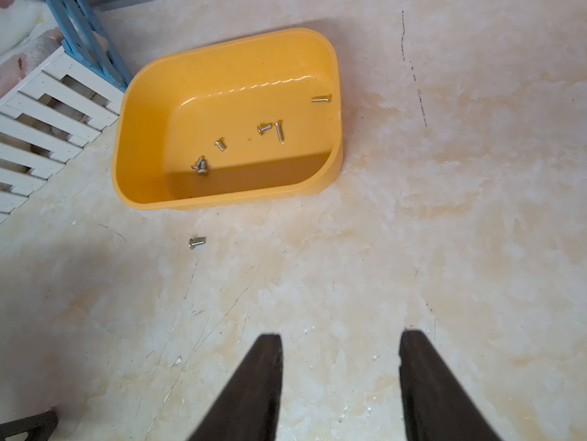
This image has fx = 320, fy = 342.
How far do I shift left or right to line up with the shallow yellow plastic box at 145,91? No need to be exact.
Something like 9 inches left.
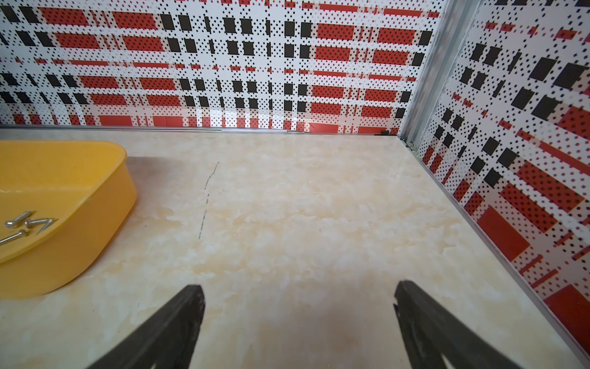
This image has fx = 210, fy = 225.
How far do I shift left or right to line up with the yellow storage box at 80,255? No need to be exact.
Something like 8 inches left.
